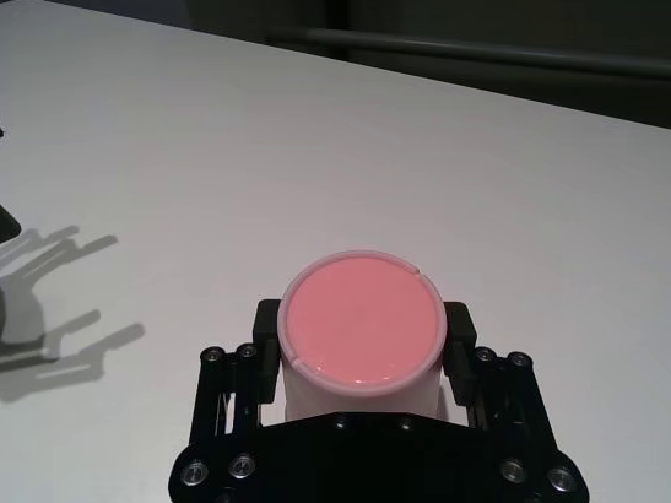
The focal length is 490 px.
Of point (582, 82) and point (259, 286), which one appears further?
point (582, 82)

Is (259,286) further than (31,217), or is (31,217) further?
(31,217)

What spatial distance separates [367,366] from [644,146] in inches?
11.49

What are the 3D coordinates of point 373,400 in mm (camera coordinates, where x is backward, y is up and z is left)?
(-141, -44, -11)

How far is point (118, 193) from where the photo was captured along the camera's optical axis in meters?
0.348

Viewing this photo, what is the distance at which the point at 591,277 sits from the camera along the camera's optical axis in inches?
10.51

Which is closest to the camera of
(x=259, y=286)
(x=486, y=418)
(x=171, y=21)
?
(x=486, y=418)

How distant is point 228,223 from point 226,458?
22.7 cm

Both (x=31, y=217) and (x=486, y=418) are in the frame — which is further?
(x=31, y=217)

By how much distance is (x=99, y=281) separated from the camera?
297 millimetres

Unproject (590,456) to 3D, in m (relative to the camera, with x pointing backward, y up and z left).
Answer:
(-0.209, -0.090, -0.111)

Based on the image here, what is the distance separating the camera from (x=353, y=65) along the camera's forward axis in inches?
16.76

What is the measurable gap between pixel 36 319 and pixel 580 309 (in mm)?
309

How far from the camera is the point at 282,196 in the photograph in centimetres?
32.9

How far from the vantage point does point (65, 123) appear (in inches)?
16.25

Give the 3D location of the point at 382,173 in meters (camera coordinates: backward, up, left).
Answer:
(-0.335, 0.054, -0.032)

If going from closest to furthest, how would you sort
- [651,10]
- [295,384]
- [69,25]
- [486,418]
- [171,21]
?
1. [486,418]
2. [295,384]
3. [69,25]
4. [171,21]
5. [651,10]

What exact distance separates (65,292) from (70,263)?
0.024 meters

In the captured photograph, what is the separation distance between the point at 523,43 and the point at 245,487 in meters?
0.860

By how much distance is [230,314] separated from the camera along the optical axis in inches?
10.74

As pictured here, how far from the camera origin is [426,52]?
65.2 cm

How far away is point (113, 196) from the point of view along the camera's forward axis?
0.346 m

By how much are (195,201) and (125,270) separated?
0.067 metres
